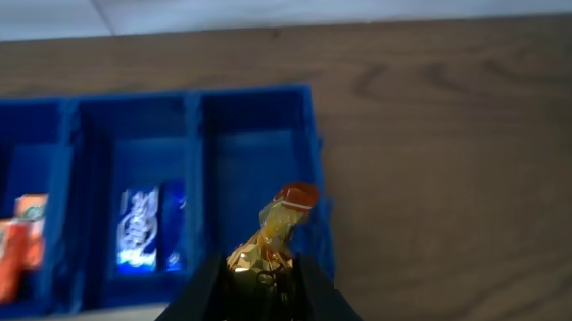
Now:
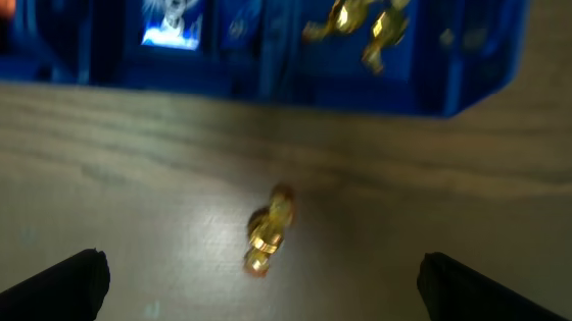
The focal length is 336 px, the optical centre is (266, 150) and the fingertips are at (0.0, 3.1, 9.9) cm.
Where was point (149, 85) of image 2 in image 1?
[122, 301]
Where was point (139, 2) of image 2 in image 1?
[114, 247]
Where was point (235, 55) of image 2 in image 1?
[177, 272]
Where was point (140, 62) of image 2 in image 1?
[115, 286]
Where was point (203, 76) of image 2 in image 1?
[158, 289]
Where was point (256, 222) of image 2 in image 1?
out of view
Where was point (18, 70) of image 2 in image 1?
[34, 309]
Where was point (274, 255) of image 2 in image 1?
out of view
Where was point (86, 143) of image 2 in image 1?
out of view
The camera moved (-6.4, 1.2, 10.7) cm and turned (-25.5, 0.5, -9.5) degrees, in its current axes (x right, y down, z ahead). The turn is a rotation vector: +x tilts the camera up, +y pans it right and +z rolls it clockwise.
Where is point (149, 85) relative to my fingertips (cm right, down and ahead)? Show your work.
Match in image 1: (122, 301)
Lens distortion: small, but the parallax is too slight for a reliable depth
Depth ≈ 17.5 cm
Right of the camera = (x − centre x) × depth / focal length = (149 − 266) × 17.5 / 336 = -6.1 cm
Down from the camera = (y − centre y) × depth / focal length = (85 − 150) × 17.5 / 336 = -3.4 cm
From the fingertips = (right, down, depth) − fingertips = (-6.1, -3.4, 17.5) − (0.0, 3.1, 9.9) = (-6.1, -6.5, 7.6) cm
Is that point where the fingertips would close? no
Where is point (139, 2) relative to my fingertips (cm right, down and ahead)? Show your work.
Match in image 1: (114, 247)
Lens distortion: small
Without the rotation = (114, 247) rotated by (25.5, -0.5, 9.5) degrees = (111, 69)
Disparity in y = 69 − 2 = 67 px
Pixels from centre = 69 − 150 = -81 px
Depth = (focal length × move down − pixels from centre × move ahead) / disparity = (336 × 1.2 − (-81) × 10.7) / 67 = (403.2 − (-866.7)) / 67 = 1269.9 / 67 = 19.0 cm
Right of the camera = (x − centre x) × depth / focal length = (139 − 266) × 19.0 / 336 = -7.2 cm
Down from the camera = (y − centre y) × depth / focal length = (2 − 150) × 19.0 / 336 = -8.4 cm
From the fingertips = (right, down, depth) − fingertips = (-7.2, -8.4, 19.0) − (0.0, 3.1, 9.9) = (-7.2, -11.5, 9.1) cm
Is that point where the fingertips would close? no
